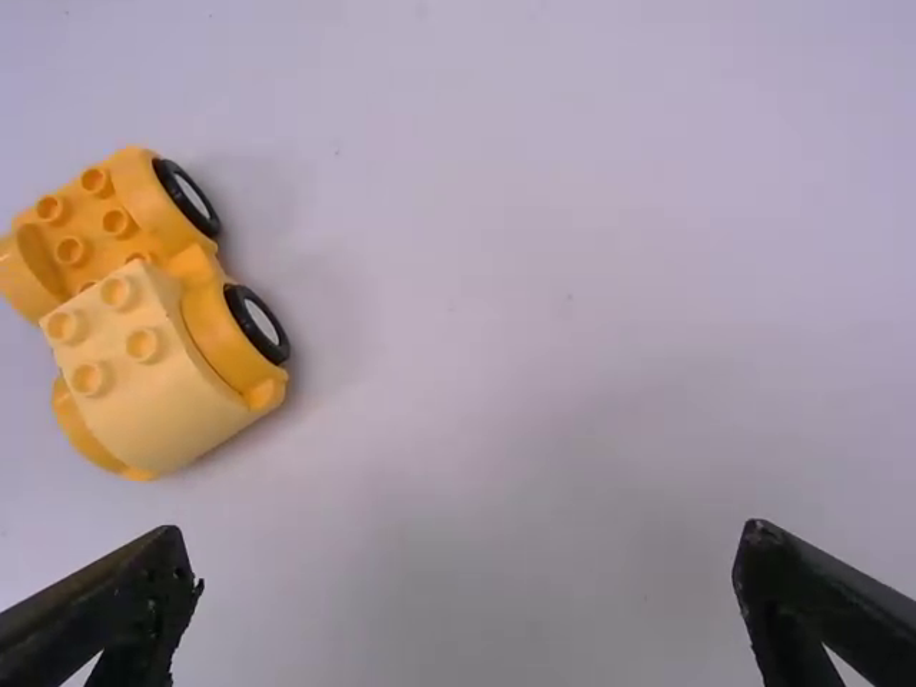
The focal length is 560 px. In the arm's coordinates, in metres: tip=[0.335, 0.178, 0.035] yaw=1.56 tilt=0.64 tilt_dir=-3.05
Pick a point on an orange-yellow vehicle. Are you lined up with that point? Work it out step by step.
Orange-yellow vehicle: pixel (169, 351)
Where the gripper would land, going straight down: (485, 513)
Error right in the image ≈ -0.077 m
Error up in the image ≈ 0.043 m
Image right, in the arm's axes = (cos(yaw), sin(yaw)) = (cos(1.56), sin(1.56)) = (0.011, 1.000)
Image up, in the arm's axes = (-sin(yaw), cos(yaw)) = (-1.000, 0.011)
Move = error right × image right + error up × image up = -0.077 × (0.011, 1.000) + 0.043 × (-1.000, 0.011) = (-0.044, -0.077) m
New position = tip + move = (0.335, 0.178) + (-0.044, -0.077) = (0.291, 0.101) m
Distance to move = √((-0.044)² + (-0.077)²) = 0.089 m
Lined up (within 0.02 m)? 0.089 ≥ 0.02, so no
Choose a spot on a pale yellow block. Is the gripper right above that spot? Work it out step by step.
Pale yellow block: pixel (153, 404)
Where the gripper would land, going straight down: (485, 513)
Error right in the image ≈ -0.082 m
Error up in the image ≈ 0.030 m
Image right, in the arm's axes = (cos(yaw), sin(yaw)) = (cos(1.56), sin(1.56)) = (0.011, 1.000)
Image up, in the arm's axes = (-sin(yaw), cos(yaw)) = (-1.000, 0.011)
Move = error right × image right + error up × image up = -0.082 × (0.011, 1.000) + 0.030 × (-1.000, 0.011) = (-0.031, -0.082) m
New position = tip + move = (0.335, 0.178) + (-0.031, -0.082) = (0.304, 0.096) m
Distance to move = √((-0.031)² + (-0.082)²) = 0.088 m
Lined up (within 0.02 m)? 0.088 ≥ 0.02, so no
